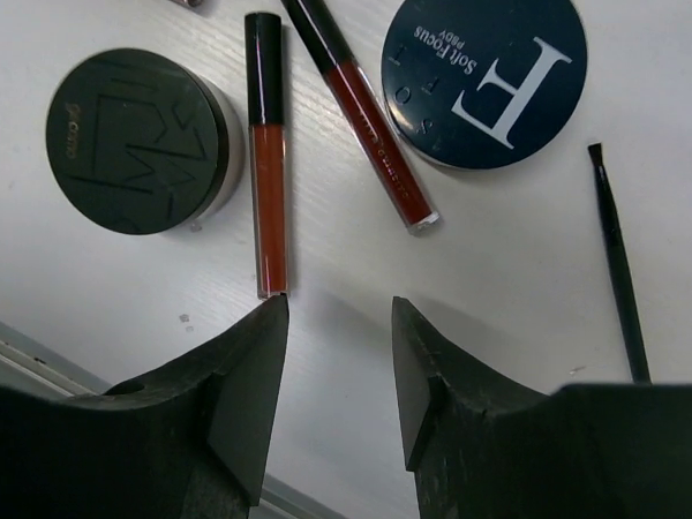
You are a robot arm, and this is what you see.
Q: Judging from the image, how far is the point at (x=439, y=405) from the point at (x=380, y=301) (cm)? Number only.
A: 11.7
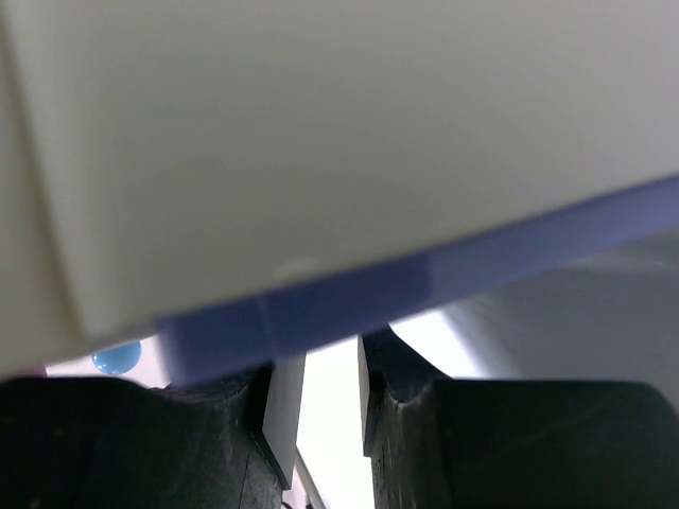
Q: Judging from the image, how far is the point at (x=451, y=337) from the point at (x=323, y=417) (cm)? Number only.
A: 29.0
